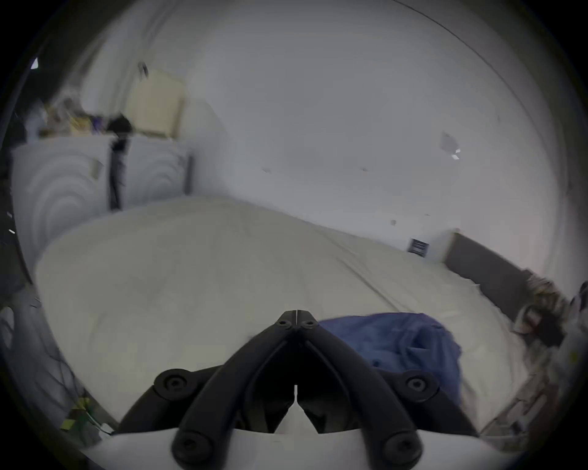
true distance point (206,272) to point (411,114) - 156.9 centimeters
point (310,96) distance to camera - 95.9 centimeters
distance camera to point (310,299) - 43.1 centimeters
